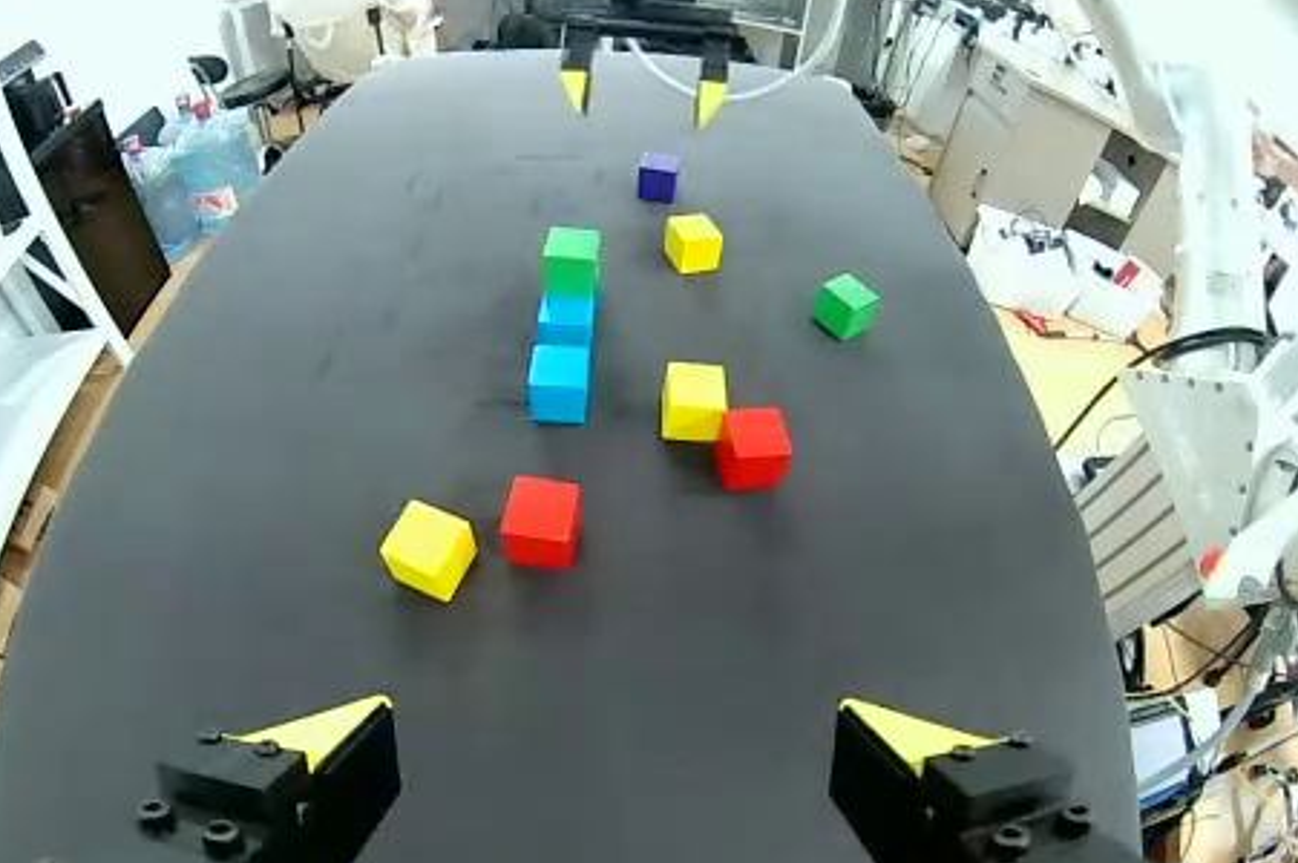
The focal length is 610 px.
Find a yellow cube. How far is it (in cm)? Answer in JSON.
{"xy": [427, 548], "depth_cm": 25.5}
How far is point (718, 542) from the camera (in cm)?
29.8
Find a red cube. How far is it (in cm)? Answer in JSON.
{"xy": [542, 504], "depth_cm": 27.0}
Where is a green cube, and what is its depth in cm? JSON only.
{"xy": [844, 303], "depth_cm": 36.4}
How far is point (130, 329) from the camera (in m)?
1.46
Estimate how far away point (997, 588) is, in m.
0.29
